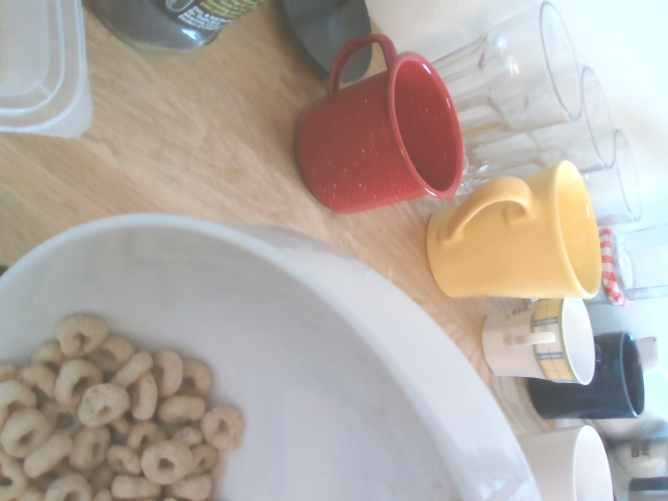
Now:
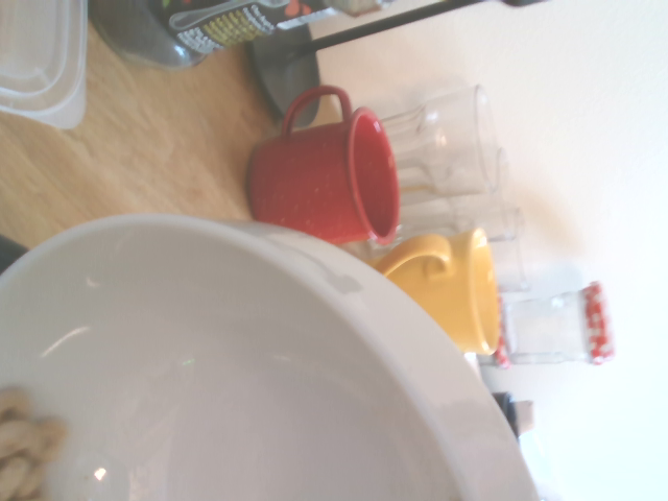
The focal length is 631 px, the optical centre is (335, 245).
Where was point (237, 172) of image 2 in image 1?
[283, 143]
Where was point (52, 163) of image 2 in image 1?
[73, 170]
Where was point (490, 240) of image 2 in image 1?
[585, 171]
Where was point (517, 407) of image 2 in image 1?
[638, 345]
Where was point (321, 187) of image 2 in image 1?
[367, 147]
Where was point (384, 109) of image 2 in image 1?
[448, 43]
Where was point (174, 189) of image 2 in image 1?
[212, 173]
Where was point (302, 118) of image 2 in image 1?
[351, 71]
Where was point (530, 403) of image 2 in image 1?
[654, 339]
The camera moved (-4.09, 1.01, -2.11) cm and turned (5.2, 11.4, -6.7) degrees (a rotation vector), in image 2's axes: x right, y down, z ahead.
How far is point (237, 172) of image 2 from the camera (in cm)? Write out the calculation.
Same point in image 1: (283, 143)
Lens distortion: small
Corrected for the turn = (283, 143) rotated by (-5.2, -11.4, 6.7) degrees = (164, 186)
Parallax in x = 164 - 237 = -73 px
Pixels from centre = 164 - 335 = -171 px
Depth = (focal length × move right - pixels from centre × move ahead) / parallax = (631 × (-4.09) - (-171) × (-2.11)) / (-73) = (-2580.79 - 360.81) / (-73) = -2941.6 / (-73) = 40.3 cm
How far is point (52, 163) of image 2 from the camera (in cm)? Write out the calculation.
Same point in image 1: (73, 170)
Lens distortion: small
Corrected for the turn = (73, 170) rotated by (-5.2, -11.4, 6.7) degrees = (-77, 182)
Parallax in x = -77 - 52 = -129 px
Pixels from centre = -77 - 335 = -412 px
Depth = (focal length × move right - pixels from centre × move ahead) / parallax = (631 × (-4.09) - (-412) × (-2.11)) / (-129) = (-2580.79 - 869.32) / (-129) = -3450.11 / (-129) = 26.7 cm
